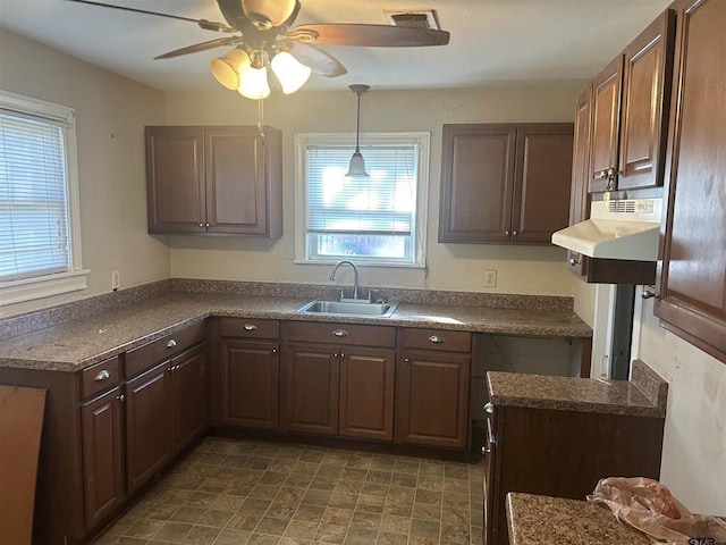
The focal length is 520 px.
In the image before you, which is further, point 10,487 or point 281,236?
point 281,236

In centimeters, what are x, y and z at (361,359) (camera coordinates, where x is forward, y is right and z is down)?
(321, -1, 53)

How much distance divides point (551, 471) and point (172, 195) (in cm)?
288

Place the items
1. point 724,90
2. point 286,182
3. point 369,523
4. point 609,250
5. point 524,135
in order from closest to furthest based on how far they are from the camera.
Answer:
point 724,90 → point 609,250 → point 369,523 → point 524,135 → point 286,182

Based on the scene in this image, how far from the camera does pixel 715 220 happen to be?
3.51 ft

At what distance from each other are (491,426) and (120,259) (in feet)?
8.38

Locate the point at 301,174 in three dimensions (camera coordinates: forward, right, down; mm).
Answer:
(3732, -440, -698)

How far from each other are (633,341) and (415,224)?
173 cm

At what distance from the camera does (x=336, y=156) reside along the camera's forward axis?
3686 millimetres

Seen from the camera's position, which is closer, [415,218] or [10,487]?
[10,487]

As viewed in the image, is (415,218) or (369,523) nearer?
(369,523)

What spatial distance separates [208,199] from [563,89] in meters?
2.43

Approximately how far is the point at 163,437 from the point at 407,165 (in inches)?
89.9

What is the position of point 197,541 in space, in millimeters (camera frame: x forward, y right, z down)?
(2424, -762, 1239)

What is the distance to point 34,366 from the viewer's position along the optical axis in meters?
2.18

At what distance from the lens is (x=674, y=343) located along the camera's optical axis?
1.77 m

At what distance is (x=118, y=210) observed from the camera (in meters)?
3.36

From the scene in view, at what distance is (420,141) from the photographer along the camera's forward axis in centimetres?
357

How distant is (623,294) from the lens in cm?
242

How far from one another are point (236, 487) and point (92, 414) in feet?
3.14

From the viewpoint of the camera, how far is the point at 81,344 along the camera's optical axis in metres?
2.43

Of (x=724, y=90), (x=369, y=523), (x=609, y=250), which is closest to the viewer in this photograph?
(x=724, y=90)

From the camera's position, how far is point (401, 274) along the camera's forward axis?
370cm
